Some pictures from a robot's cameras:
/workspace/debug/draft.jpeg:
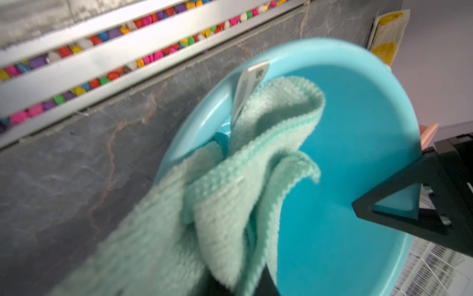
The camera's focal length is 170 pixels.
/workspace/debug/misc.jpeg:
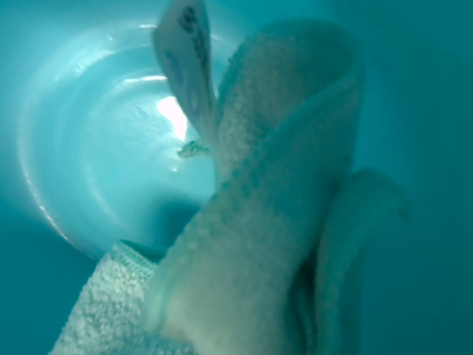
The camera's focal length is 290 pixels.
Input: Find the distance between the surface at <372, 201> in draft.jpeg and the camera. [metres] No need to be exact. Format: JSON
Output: {"result_m": 0.14}
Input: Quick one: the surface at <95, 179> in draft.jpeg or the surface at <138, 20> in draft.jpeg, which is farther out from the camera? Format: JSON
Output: {"result": "surface at <95, 179> in draft.jpeg"}
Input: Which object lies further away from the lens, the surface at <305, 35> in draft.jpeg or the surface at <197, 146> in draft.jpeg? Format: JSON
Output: {"result": "surface at <305, 35> in draft.jpeg"}
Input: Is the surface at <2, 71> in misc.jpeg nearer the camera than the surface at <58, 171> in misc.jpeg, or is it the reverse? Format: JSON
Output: {"result": "surface at <2, 71> in misc.jpeg"}
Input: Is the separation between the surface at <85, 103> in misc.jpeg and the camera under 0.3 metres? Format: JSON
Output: {"result": true}
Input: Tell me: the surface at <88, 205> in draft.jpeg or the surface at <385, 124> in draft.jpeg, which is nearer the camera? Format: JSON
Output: {"result": "surface at <385, 124> in draft.jpeg"}
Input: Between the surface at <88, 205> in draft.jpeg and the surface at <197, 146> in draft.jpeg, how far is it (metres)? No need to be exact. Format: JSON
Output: {"result_m": 0.21}
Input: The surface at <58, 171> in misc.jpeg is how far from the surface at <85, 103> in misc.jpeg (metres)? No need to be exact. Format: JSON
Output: {"result_m": 0.03}
